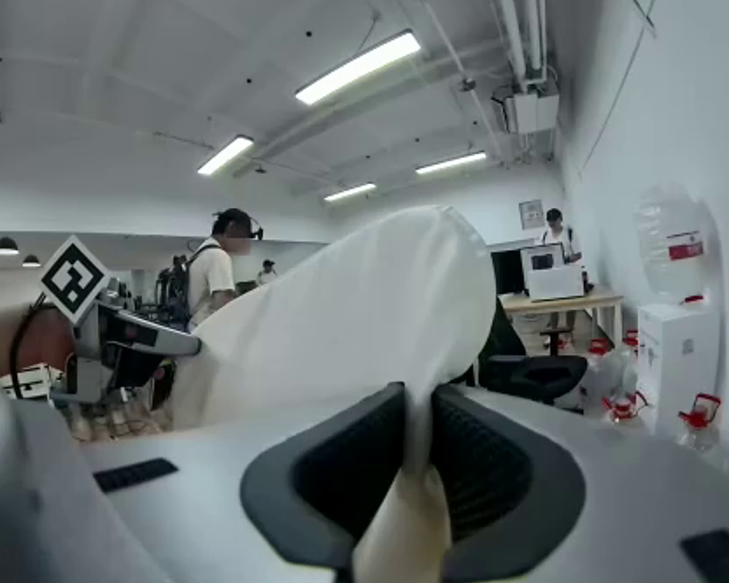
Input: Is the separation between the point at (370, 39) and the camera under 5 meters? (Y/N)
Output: Y
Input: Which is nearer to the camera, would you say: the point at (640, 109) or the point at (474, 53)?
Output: point at (640, 109)
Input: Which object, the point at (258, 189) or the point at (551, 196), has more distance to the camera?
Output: point at (258, 189)
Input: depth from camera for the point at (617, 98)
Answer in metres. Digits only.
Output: 1.01
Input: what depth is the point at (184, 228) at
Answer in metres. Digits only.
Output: 4.83
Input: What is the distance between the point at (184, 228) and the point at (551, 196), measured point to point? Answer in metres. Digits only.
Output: 7.58
